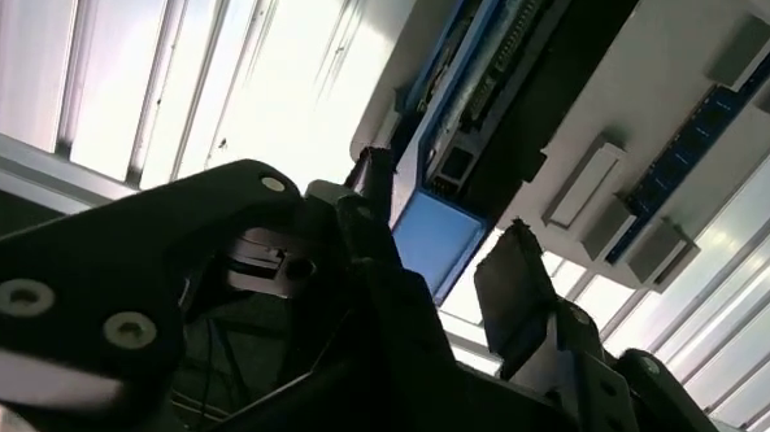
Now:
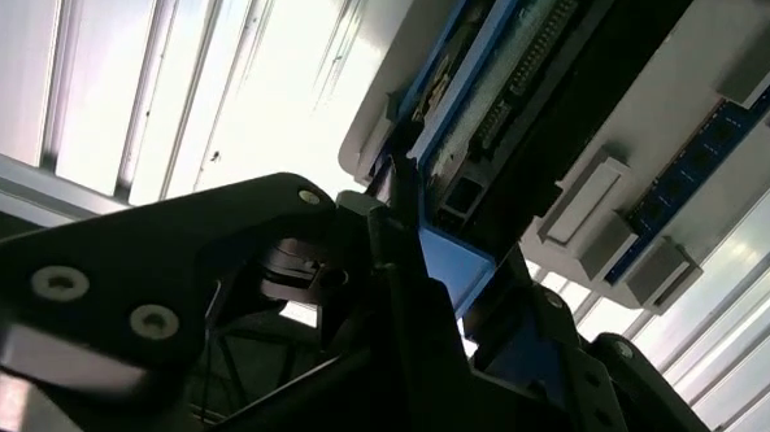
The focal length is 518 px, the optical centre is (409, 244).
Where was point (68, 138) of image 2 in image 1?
[82, 126]
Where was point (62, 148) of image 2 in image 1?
[77, 136]
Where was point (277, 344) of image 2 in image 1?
[276, 339]
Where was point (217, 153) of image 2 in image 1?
[224, 141]
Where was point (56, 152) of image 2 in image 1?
[71, 139]
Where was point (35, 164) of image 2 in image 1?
[51, 150]
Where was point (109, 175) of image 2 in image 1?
[121, 162]
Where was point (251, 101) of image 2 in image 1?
[259, 90]
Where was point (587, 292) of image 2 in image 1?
[584, 271]
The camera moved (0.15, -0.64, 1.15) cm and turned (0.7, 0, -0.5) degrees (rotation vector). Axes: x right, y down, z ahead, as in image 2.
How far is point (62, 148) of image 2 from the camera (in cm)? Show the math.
Match in image 1: (77, 136)
Lens distortion: small
Corrected for the turn = (77, 136) rotated by (-0.7, 0, 0.5) degrees = (79, 140)
Parallax in x = 79 - 62 = 17 px
Pixels from centre = 79 - 409 = -330 px
Depth = (focal length * move right - pixels from centre * move ahead) / parallax = (518 * 0.15 - (-330) * 1.15) / 17 = (77.7 - (-379.5)) / 17 = 457.2 / 17 = 26.9 cm
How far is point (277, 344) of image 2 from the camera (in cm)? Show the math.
Match in image 1: (276, 339)
Lens distortion: small
Corrected for the turn = (276, 339) rotated by (-0.7, 0, 0.5) degrees = (275, 344)
Parallax in x = 275 - 277 = -2 px, too small to triangulate
Depth ≈ 135.4 cm
